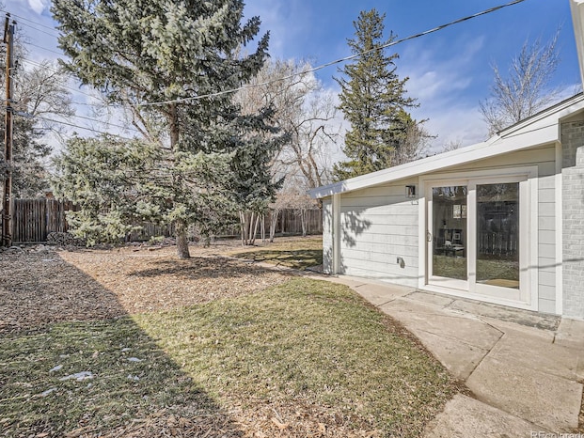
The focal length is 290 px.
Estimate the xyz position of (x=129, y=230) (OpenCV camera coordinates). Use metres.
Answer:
(-3.17, 0.23, 5.62)

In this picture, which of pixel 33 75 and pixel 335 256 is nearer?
pixel 335 256

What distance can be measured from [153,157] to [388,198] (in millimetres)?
4938

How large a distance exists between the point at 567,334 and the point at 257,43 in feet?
25.4

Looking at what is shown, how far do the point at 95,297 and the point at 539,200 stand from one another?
277 inches

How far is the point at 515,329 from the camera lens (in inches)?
146

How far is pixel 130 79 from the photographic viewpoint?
249 inches

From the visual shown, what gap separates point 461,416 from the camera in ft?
6.91

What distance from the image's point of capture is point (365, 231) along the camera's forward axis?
21.5 feet

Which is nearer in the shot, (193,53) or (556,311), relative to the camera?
(556,311)

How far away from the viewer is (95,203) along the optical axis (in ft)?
18.7

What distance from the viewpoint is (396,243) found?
5973 mm

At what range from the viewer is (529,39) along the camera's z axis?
40.4 feet

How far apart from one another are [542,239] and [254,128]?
230 inches

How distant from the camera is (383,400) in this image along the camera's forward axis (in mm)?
2210

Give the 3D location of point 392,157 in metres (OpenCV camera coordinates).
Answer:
(5.73, -3.52, 16.50)

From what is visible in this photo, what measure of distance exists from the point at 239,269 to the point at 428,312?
434 centimetres

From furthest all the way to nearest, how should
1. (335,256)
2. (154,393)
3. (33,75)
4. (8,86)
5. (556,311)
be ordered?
(33,75)
(8,86)
(335,256)
(556,311)
(154,393)

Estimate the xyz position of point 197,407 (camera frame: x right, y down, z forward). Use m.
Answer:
(-0.69, 1.36, 2.09)

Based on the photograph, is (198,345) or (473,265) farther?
(473,265)

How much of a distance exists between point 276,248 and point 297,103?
724cm

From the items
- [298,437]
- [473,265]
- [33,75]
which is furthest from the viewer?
[33,75]

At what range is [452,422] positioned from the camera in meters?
2.05
